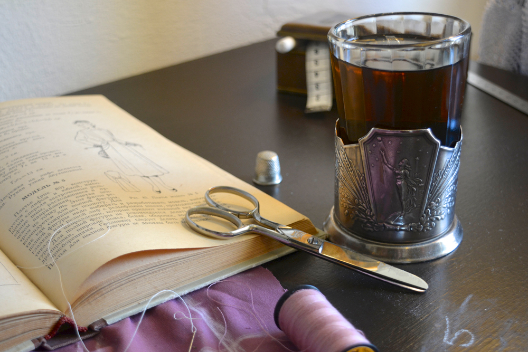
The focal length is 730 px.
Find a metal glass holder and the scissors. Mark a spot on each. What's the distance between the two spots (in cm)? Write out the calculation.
Metal glass holder: at (395, 196), depth: about 36.0 cm
Scissors: at (297, 240), depth: about 36.2 cm
Difference across the image: about 5.3 cm
Depth difference = 36.2 - 36.0 = 0.2 cm
Distance = sqrt(difference across the image^2 + depth difference^2) = sqrt(5.3^2 + 0.2^2) = 5.3 cm
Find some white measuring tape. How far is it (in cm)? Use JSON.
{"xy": [318, 77], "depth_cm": 57.4}
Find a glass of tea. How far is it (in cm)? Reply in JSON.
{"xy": [400, 73], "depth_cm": 33.7}
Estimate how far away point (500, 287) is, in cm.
35.2
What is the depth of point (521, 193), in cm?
43.0
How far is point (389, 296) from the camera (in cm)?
34.9
